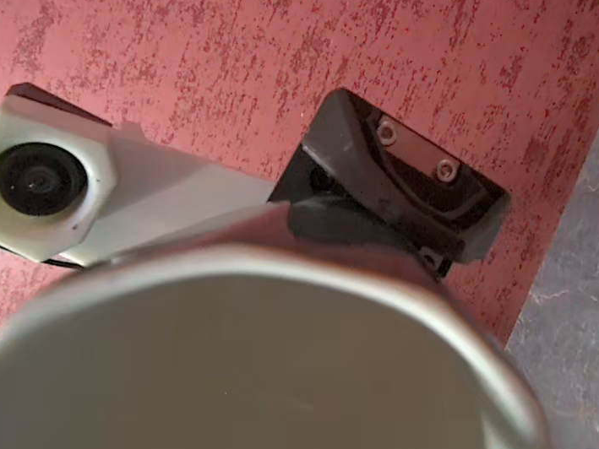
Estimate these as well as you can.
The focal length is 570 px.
[request] Give the 3D distance separating the surface at [520, 143] and the surface at [559, 370]. Roughly is fine. Spell it out.
[reply] twenty-seven centimetres
[request] The surface at [476, 190] and the surface at [582, 100]: how much farther off is the second one? Roughly is fine. Spell it out.
[reply] fifty-one centimetres
[request] Looking at this photo, would you say the surface at [520, 143] is nearer to the camera than the surface at [135, 191]? Write 1 for yes and 0 for no.
[reply] 0
[request] What is the depth value of the surface at [298, 183]? Roughly is fine. Spell it out.
[reply] nineteen centimetres
[request] From the camera, how far is the surface at [559, 370]? Roughly is fine. Spell it out.
[reply] fifty-seven centimetres
